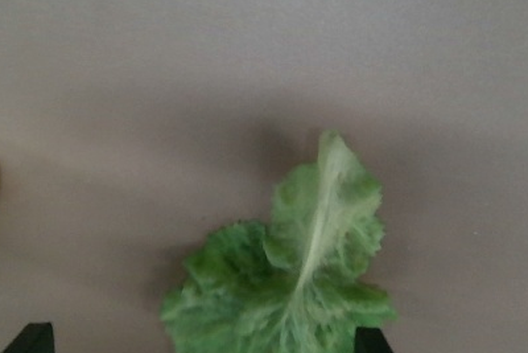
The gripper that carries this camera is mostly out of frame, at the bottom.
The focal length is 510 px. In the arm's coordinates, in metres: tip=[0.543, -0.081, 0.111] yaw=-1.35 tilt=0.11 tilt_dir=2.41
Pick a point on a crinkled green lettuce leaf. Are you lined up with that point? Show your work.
Crinkled green lettuce leaf: pixel (267, 312)
Spot straight below the gripper: (239, 221)
Offset right in the image ~ 0.015 m
Offset up in the image ~ -0.045 m
Image right, in the arm's axes = (cos(yaw), sin(yaw)) = (cos(-1.35), sin(-1.35)) = (0.219, -0.976)
Image up, in the arm's axes = (-sin(yaw), cos(yaw)) = (0.976, 0.219)
Move = offset right * image right + offset up * image up = 0.015 * (0.219, -0.976) + (-0.045) * (0.976, 0.219) = (-0.041, -0.024) m
Goal = tip + move = (0.543, -0.081) + (-0.041, -0.024) = (0.502, -0.105) m
Length of the move = sqrt((-0.041)**2 + (-0.024)**2) = 0.048 m
Lined up (within 0.02 m)? 0.048 >= 0.02, so no
